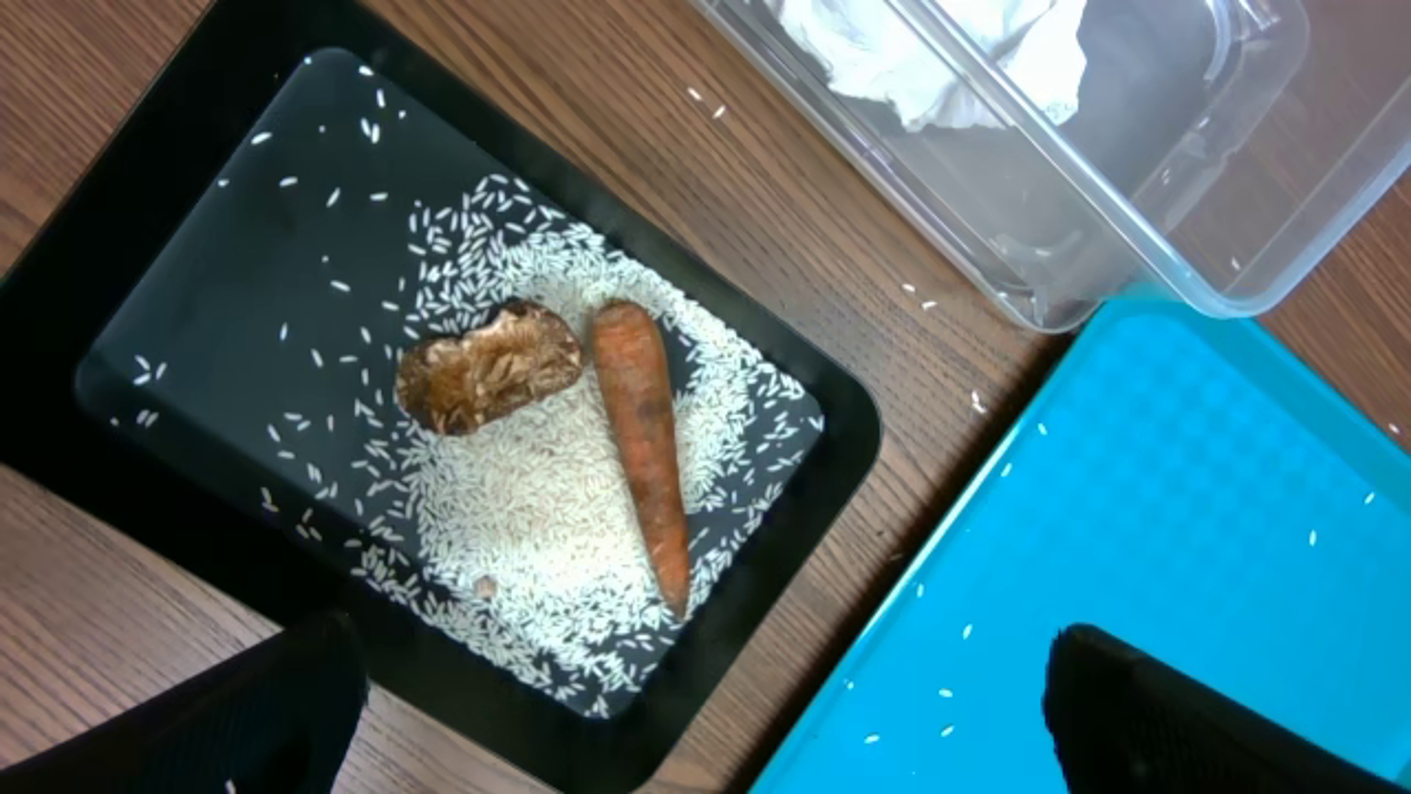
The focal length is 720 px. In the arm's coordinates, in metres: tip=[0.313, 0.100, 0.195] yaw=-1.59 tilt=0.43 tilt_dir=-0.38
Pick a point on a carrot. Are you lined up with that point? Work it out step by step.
Carrot: at (640, 442)
Where the gripper would land: (629, 463)
Offset right in the image ≈ 0.004 m
Offset up in the image ≈ 0.009 m
Image right, in the arm's axes = (cos(yaw), sin(yaw)) = (cos(-1.59), sin(-1.59)) = (-0.019, -1.000)
Image up, in the arm's axes = (-sin(yaw), cos(yaw)) = (1.000, -0.019)
Move = offset right * image right + offset up * image up = 0.004 * (-0.019, -1.000) + 0.009 * (1.000, -0.019) = (0.009, -0.004) m
Goal = tip + move = (0.313, 0.100) + (0.009, -0.004) = (0.322, 0.096) m
Length of the move = sqrt(0.009^2 + (-0.004)^2) = 0.010 m
Lined up (within 0.02 m)? 0.010 < 0.02, so yes
